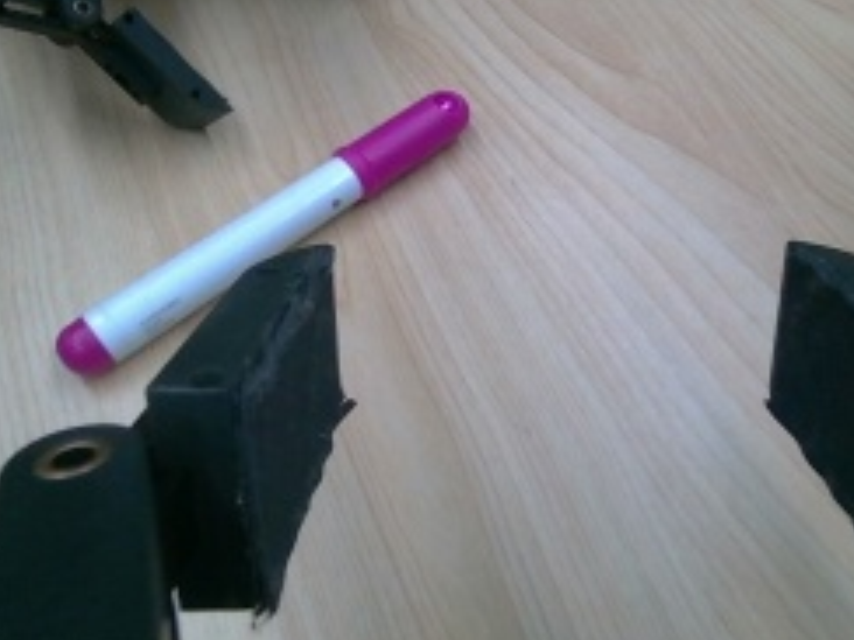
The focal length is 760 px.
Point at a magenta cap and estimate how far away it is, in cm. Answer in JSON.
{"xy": [418, 131], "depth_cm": 23.2}
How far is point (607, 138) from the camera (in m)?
0.26
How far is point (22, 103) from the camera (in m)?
0.25
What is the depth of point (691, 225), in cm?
24.0
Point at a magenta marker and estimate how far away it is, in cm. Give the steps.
Location: (141, 313)
Edge pixels: (64, 363), (464, 99)
Size in pixels = sqrt((464 - 64)^2 + (363 - 99)^2) = 479 px
Actual size: about 13.3 cm
Depth = focal length * actual size / size in pixels = 760 * 13.3 / 479 = 21.1 cm
